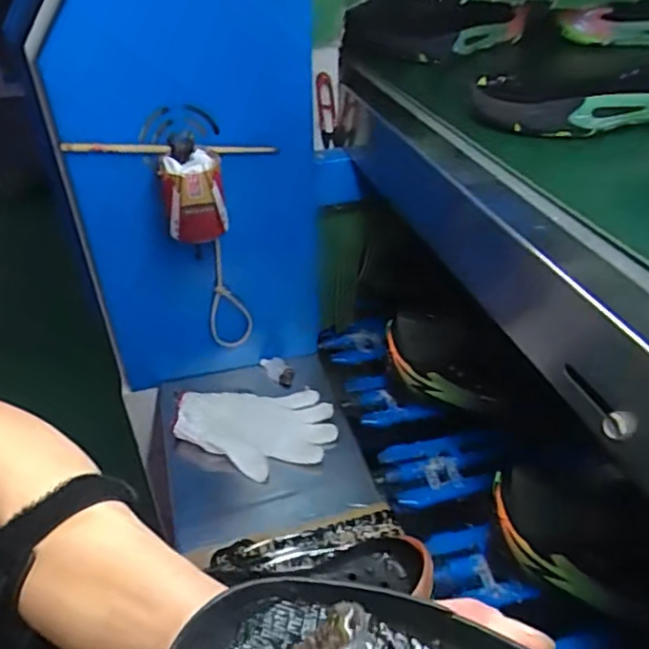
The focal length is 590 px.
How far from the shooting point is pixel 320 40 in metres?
0.690

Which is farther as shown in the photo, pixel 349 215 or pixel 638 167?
pixel 349 215

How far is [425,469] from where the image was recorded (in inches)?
29.57

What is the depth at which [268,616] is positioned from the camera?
8.28 inches

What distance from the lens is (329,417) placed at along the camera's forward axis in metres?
0.778

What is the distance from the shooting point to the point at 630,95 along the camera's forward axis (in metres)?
0.550

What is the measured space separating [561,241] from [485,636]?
279 millimetres

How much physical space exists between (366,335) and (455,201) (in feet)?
1.603

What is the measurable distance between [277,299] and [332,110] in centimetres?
33.7

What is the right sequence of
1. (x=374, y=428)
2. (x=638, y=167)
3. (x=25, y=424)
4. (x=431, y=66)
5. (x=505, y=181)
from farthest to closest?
(x=374, y=428) → (x=431, y=66) → (x=638, y=167) → (x=505, y=181) → (x=25, y=424)

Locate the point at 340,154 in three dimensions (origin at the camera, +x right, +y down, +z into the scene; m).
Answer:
(0.020, -0.212, 0.740)

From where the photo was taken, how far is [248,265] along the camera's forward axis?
0.927 m

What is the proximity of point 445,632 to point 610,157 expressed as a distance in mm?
520

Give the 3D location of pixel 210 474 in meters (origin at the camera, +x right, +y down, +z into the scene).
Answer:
(-0.146, 0.192, 0.761)

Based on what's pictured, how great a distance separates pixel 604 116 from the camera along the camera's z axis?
0.556m

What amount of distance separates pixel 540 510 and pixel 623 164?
352 mm

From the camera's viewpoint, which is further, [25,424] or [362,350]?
[362,350]

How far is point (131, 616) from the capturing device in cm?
24.6

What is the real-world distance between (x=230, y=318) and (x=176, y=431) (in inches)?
6.55

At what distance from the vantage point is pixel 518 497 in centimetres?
58.4

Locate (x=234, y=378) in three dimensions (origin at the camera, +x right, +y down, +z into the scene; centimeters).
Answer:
(-12.9, 7.7, 85.4)

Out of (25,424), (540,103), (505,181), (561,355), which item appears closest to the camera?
(25,424)

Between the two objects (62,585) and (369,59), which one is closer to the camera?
(62,585)
